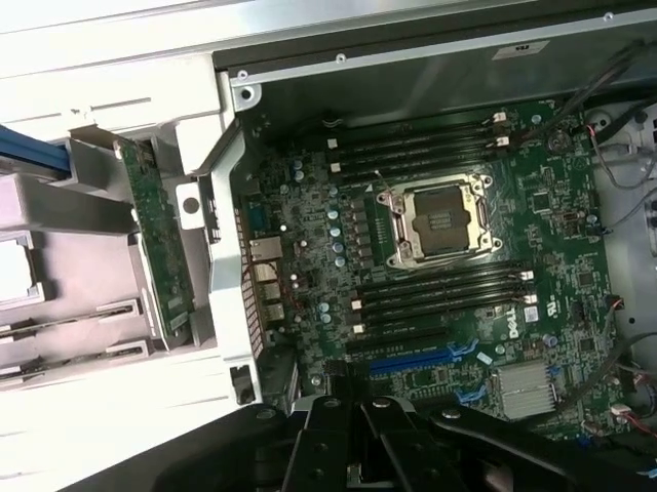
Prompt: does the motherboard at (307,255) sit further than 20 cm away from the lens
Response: yep

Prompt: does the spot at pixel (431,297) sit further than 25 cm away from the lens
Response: yep

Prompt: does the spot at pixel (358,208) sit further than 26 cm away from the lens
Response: yep

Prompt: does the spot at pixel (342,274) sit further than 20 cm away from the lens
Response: yep

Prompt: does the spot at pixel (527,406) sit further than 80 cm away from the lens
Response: nope

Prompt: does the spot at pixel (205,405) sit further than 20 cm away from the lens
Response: yep

